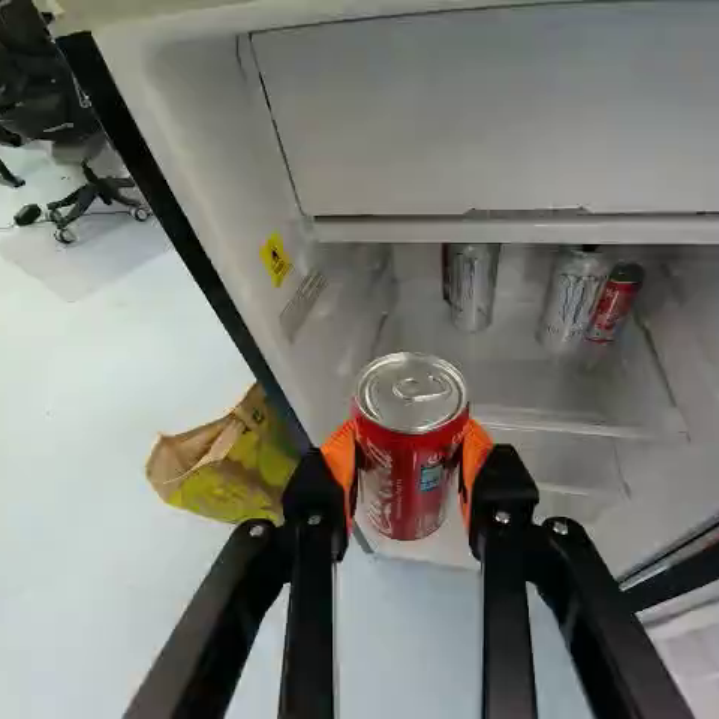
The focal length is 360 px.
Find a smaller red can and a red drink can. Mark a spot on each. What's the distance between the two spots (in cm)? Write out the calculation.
Smaller red can: pixel (616, 306), depth ≈ 45.3 cm
Red drink can: pixel (409, 477), depth ≈ 15.9 cm
Offset in the image plane ≈ 29.8 cm
Depth offset = 45.3 - 15.9 = 29.4 cm
Distance = √(offset in the image plane² + depth offset²) = √(29.8² + 29.4²) = 41.9 cm
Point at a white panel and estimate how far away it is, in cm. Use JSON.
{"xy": [542, 122], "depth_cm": 20.1}
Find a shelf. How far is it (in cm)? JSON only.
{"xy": [542, 388], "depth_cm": 64.5}
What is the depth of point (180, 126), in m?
0.169
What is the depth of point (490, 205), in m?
0.247
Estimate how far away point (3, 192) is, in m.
2.330
